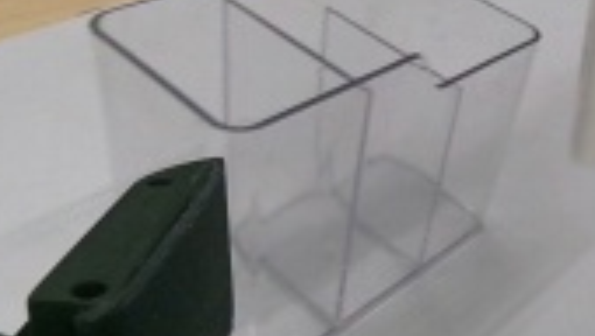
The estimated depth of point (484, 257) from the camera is 11.2 in.
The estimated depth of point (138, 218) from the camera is 3.6 in.
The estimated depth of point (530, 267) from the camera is 11.0 in.
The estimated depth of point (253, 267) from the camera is 7.9 in.
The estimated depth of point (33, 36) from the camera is 15.2 in.
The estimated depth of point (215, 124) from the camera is 6.7 in.
